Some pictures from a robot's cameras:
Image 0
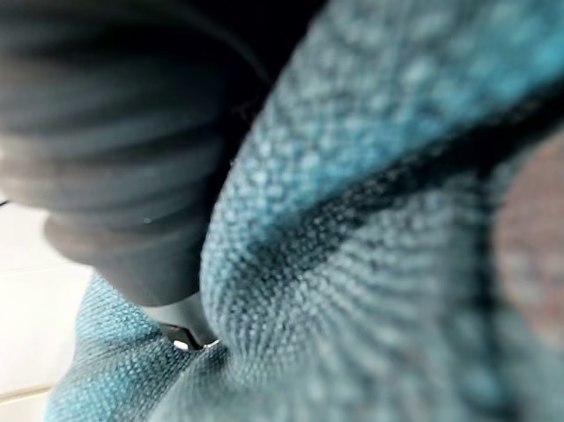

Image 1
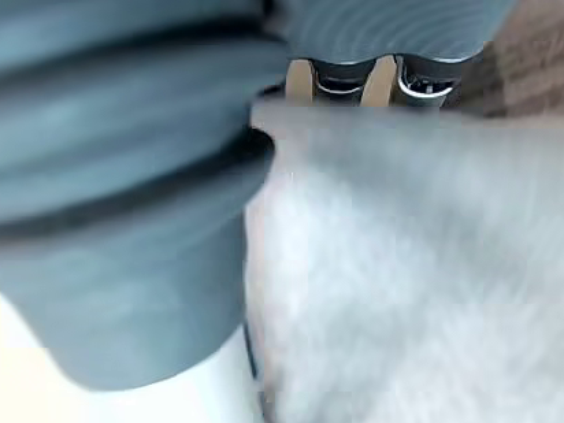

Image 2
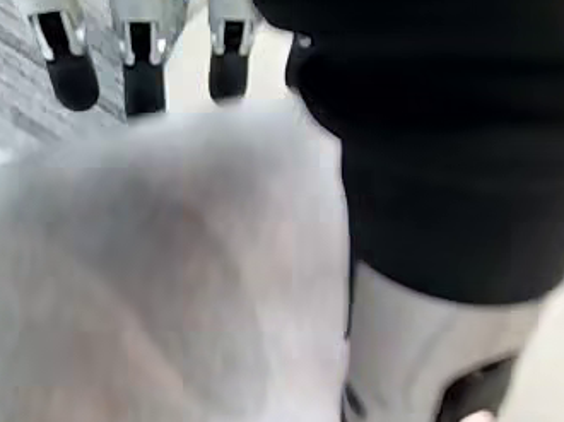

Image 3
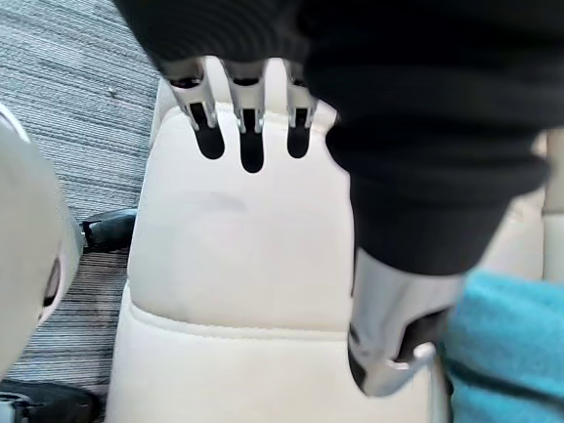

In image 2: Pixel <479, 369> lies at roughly 7.7 cm from the camera.
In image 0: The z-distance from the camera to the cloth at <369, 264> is 4.6 cm.
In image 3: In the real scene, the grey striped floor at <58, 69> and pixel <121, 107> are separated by 11.0 cm, point to point.
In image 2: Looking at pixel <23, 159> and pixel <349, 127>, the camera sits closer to pixel <349, 127>.
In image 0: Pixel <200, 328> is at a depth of 8.5 cm.
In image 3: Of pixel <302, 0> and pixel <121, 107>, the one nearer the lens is pixel <302, 0>.
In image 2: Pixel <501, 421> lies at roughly 15.2 cm from the camera.
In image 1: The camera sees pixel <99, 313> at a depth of 8.1 cm.
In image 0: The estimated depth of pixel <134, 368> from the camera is 8.6 cm.
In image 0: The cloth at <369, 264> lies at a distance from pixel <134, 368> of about 8.4 cm.
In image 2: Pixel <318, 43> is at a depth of 6.2 cm.
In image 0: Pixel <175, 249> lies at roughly 7.2 cm from the camera.
